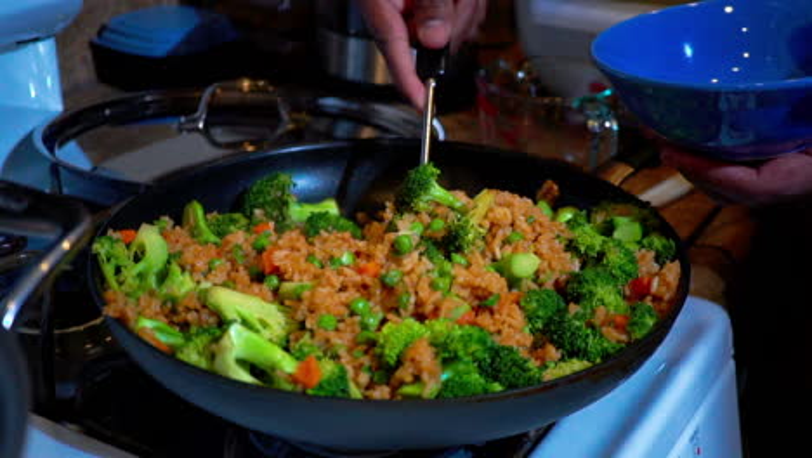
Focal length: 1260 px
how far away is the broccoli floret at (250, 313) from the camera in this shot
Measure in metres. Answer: Approximately 0.624 metres
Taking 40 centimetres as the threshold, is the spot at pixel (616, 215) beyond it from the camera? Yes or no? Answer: Yes
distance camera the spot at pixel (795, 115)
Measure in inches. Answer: Approximately 26.6 inches
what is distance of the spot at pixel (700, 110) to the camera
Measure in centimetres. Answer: Approximately 67.4 centimetres
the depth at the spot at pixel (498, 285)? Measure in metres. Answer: Approximately 0.659 metres
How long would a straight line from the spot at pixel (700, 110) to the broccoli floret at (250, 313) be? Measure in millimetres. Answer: Approximately 263 millimetres
